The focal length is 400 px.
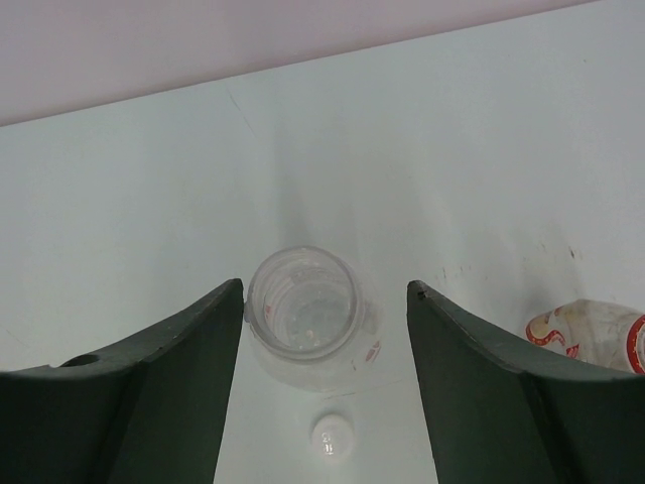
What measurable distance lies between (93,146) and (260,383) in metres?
0.275

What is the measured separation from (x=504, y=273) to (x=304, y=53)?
0.921 feet

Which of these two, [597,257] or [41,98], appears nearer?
[597,257]

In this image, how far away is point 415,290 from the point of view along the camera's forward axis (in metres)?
0.137

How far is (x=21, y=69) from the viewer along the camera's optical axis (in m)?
0.346

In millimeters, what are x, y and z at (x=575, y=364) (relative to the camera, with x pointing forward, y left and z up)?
(73, -47, -23)

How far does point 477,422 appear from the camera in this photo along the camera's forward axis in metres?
0.079

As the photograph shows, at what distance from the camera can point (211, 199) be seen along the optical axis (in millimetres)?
353

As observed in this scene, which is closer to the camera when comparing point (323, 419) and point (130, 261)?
point (323, 419)

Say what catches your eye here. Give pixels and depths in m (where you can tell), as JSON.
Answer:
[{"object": "pale label", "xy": [304, 316]}, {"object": "white cap", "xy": [332, 437], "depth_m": 0.293}]

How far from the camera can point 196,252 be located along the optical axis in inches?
13.40

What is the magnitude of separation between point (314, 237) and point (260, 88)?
16.1 centimetres

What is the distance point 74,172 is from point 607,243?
1.567 ft

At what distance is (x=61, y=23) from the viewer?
12.35 inches

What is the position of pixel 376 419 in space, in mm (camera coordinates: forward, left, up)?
(295, -37, -132)

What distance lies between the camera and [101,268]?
0.342 meters

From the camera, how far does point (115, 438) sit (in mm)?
61

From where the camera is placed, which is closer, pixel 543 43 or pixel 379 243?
pixel 379 243
